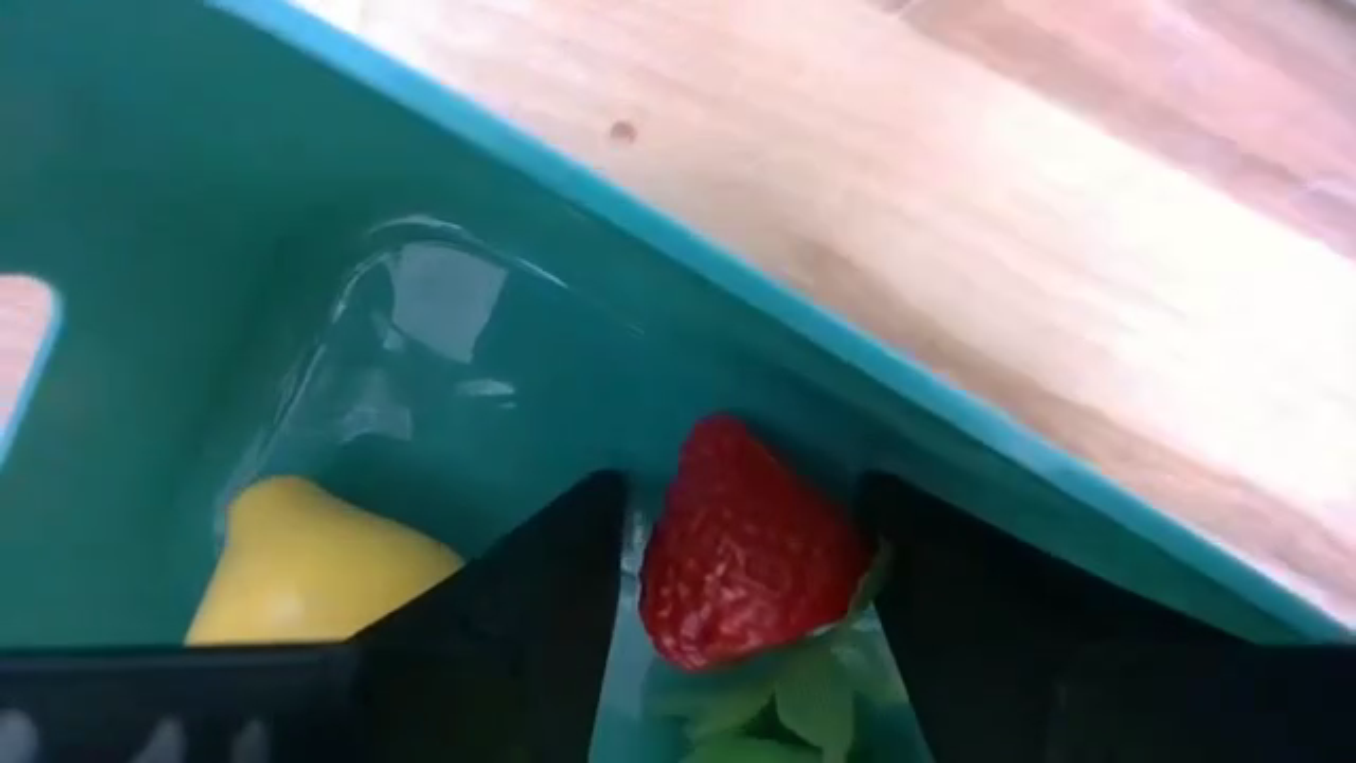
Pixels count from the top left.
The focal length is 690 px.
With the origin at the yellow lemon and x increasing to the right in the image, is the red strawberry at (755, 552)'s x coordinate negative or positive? positive
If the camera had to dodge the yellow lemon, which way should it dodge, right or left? right
